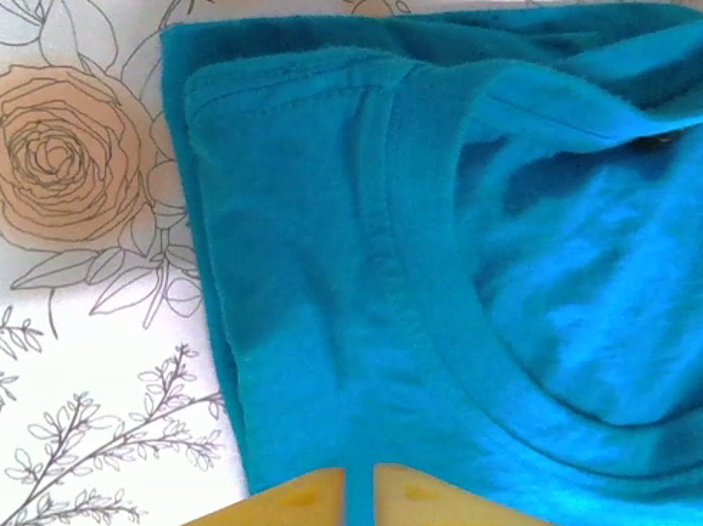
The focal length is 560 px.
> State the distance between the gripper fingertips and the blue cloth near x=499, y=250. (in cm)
~7.4 centimetres
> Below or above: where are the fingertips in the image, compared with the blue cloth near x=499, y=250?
below
